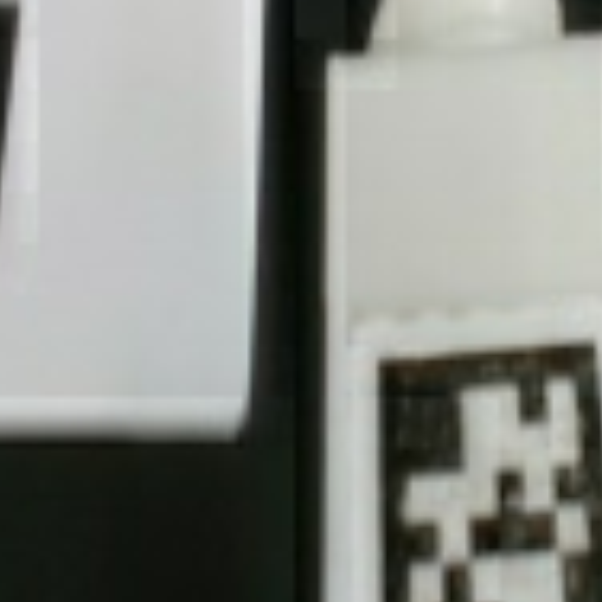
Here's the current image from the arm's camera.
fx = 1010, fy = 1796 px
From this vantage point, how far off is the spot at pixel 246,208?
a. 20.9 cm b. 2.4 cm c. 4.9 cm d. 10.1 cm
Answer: a.
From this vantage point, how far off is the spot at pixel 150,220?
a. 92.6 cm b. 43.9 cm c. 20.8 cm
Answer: c.
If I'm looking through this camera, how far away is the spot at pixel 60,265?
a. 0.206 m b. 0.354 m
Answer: a.
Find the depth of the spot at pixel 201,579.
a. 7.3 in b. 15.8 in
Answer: a.
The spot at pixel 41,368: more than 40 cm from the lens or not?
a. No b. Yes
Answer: a.
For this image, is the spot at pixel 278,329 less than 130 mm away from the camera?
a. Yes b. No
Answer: b.
